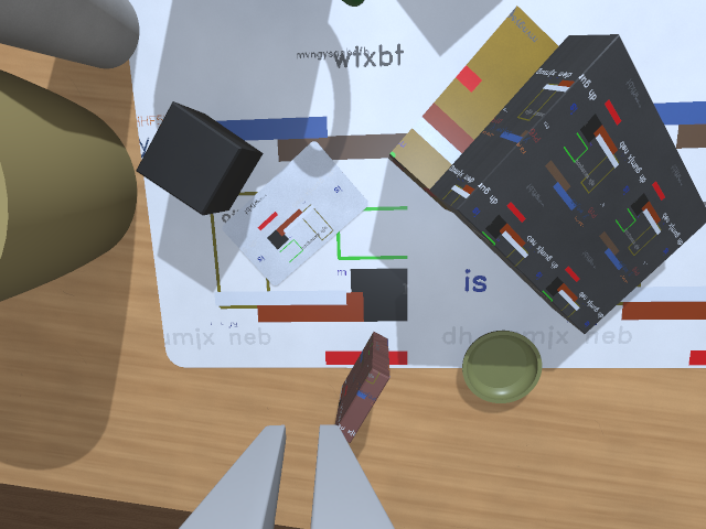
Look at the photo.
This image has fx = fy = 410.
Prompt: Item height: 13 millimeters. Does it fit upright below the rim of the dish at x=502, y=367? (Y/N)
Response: N

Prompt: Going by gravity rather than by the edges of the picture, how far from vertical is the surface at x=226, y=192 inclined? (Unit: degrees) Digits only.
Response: 0

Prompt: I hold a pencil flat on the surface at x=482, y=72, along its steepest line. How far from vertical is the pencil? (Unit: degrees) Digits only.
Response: 90

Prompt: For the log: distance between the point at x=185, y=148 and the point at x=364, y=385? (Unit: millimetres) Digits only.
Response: 163

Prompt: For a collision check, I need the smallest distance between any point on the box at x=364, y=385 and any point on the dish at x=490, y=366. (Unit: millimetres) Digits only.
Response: 51

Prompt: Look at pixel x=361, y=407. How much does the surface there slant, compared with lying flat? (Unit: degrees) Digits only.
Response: 0

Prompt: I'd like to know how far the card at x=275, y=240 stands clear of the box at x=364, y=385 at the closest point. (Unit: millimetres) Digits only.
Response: 67

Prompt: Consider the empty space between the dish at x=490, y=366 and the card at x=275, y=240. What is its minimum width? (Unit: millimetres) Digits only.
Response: 114

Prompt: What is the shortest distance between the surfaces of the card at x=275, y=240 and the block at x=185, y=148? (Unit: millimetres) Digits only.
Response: 4

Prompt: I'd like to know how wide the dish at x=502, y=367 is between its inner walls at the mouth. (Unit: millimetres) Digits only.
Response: 47

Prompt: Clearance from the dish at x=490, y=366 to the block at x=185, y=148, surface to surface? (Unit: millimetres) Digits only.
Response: 183

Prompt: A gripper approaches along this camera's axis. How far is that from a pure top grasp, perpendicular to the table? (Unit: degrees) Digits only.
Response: 12

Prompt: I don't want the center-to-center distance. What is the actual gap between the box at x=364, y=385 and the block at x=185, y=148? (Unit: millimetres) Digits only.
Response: 127

